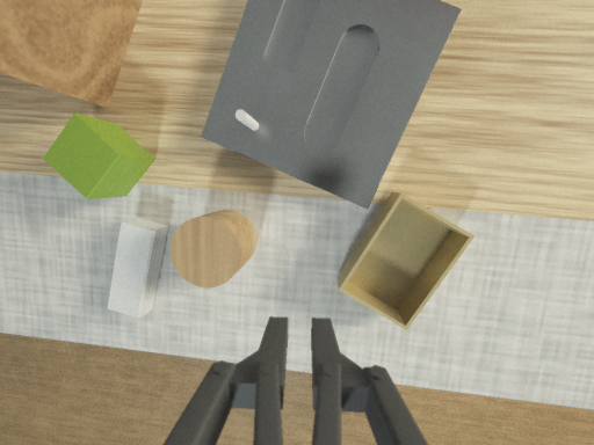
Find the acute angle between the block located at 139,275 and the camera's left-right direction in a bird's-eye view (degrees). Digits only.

75

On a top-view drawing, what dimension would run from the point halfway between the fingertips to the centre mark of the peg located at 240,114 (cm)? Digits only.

10.0

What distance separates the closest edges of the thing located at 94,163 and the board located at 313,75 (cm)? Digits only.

4.0

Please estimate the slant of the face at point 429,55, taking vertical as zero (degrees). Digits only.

90

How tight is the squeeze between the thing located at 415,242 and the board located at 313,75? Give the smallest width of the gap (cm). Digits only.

0.9

